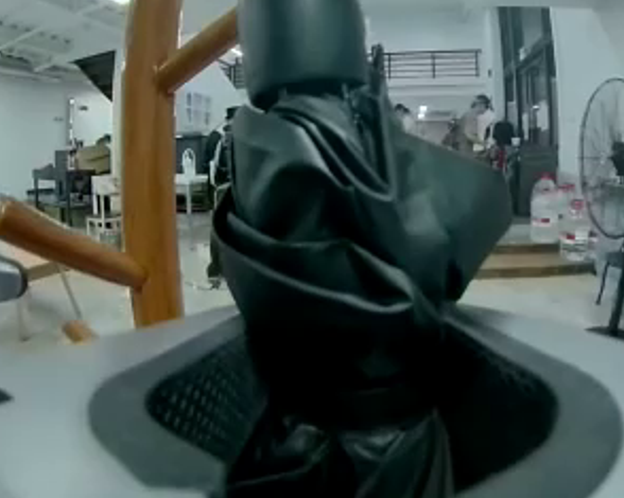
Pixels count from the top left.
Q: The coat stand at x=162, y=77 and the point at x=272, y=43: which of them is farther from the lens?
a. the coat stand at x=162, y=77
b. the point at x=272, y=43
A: a
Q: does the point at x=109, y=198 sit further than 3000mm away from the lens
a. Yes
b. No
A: a
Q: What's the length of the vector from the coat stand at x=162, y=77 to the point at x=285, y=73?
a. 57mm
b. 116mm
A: b
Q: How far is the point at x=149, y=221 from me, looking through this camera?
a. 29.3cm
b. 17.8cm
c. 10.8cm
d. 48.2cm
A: b
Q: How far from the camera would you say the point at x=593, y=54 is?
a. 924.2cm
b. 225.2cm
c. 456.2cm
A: b
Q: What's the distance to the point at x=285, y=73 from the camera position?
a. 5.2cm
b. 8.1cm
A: b
